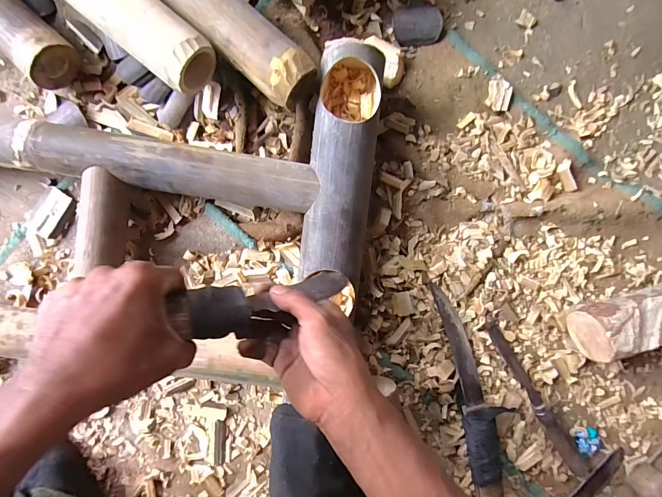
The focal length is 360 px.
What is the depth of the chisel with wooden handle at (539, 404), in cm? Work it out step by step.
Endpoints: (485, 325), (586, 477)
Real size ≈ 25.4 cm
Size in the image = sqrt((586 - 485)^2 + (477 - 325)^2) = 182 px
Distance = focal length * real size / size in the image = 360 * 25.4 / 182 = 50.2 cm
